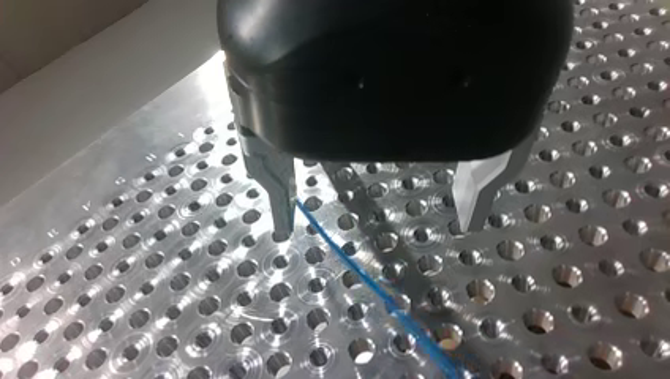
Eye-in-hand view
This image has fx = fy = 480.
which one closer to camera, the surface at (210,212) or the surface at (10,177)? When the surface at (210,212) and the surface at (10,177) are compared by distance to the camera, the closer is the surface at (210,212).
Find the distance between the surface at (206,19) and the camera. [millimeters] From where the picture was taken, the surface at (206,19) is about 2129 mm away.
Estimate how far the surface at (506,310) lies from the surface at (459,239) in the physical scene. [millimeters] The vector from the surface at (459,239) to the surface at (506,310) has a length of 33 mm.
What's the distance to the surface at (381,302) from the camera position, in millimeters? The distance from the camera to the surface at (381,302) comes out to 170 mm.
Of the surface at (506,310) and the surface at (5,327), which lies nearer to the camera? Comparing the surface at (506,310) with the surface at (5,327), the nearer to the camera is the surface at (506,310).
